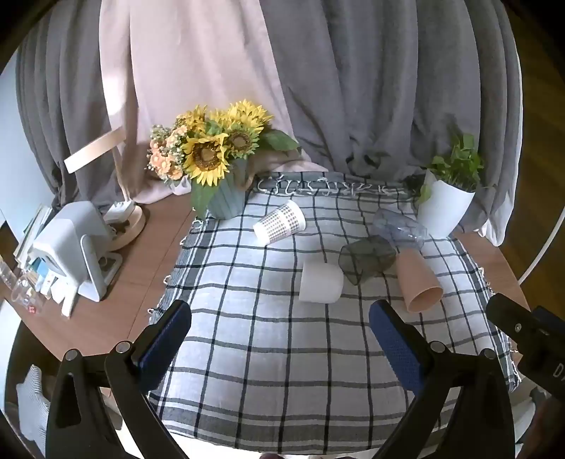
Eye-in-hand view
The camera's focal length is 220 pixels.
The plain white cup at (322, 279) and the houndstooth paper cup at (285, 220): which one is nearer to the camera? the plain white cup
How far from the camera would you say the checked cloth is? about 27.2 centimeters
how long is the thing, the houndstooth paper cup at (285, 220) about 10.5 centimeters
How about the houndstooth paper cup at (285, 220), does it exceed 10 centimeters across? Answer yes or no. no
